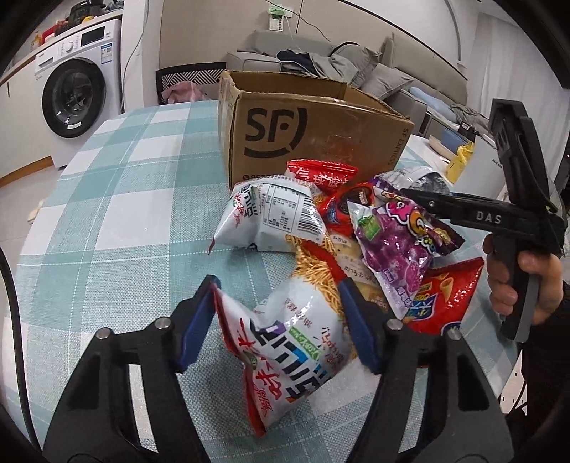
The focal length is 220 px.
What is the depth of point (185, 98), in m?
1.711
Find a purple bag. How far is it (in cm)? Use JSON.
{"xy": [392, 245], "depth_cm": 16.3}
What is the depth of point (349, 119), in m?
0.222
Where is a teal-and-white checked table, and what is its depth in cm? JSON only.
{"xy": [107, 214], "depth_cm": 21.2}
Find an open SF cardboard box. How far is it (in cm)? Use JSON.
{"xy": [321, 142], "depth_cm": 23.7}
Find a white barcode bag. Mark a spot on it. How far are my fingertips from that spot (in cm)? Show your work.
Where the fingertips would meet: at (278, 281), depth ≈ 13.1 cm
White barcode bag: at (270, 221), depth ≈ 18.1 cm
Ahead = object depth − fingertip depth = 18.1 − 13.1 = 5.0 cm
Right of the fingertips ≈ -0.7 cm
Down from the fingertips ≈ -3.7 cm
Total distance = √(ahead² + right² + down²) = √(5.0² + (-0.7)² + (-3.7)²) = 6.3 cm
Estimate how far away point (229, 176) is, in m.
0.248
